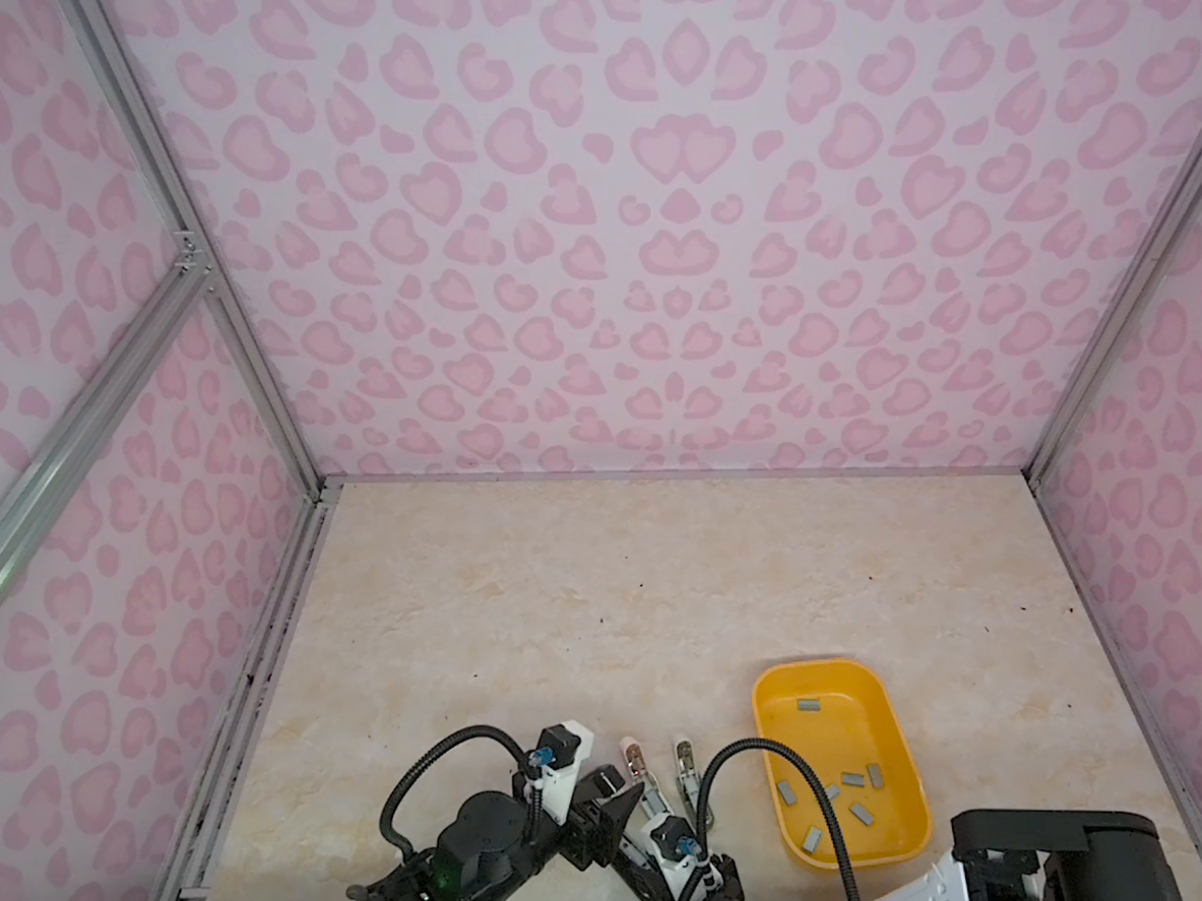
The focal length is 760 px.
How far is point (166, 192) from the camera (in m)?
0.88
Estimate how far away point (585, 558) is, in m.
1.14
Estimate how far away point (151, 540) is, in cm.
89.2
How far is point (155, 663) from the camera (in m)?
0.90
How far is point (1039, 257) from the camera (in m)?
0.99
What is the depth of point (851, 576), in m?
1.11
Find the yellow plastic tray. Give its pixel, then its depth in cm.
(840, 716), 96.2 cm
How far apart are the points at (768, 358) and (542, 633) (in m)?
0.51
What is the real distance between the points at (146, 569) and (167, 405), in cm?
20.0
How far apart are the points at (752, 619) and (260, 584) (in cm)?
72.9
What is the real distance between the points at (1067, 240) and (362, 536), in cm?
106.0
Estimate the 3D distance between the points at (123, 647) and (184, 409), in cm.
30.5
